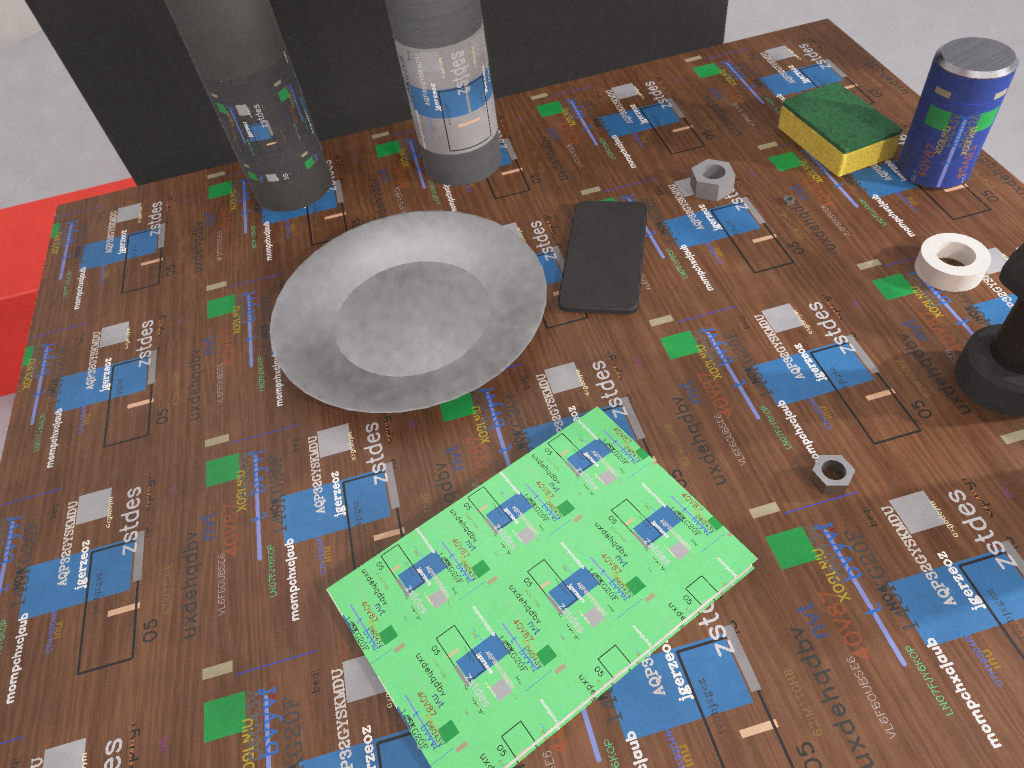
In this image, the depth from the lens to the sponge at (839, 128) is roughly 29.5 inches.
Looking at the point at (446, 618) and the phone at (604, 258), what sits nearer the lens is the point at (446, 618).
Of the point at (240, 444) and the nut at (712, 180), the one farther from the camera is the nut at (712, 180).
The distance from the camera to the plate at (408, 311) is 27.5 inches.
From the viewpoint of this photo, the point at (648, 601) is 19.3 inches away.
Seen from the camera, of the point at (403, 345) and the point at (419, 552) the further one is the point at (403, 345).
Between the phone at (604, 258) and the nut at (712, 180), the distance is 5.7 inches.
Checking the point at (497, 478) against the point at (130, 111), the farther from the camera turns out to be the point at (130, 111).
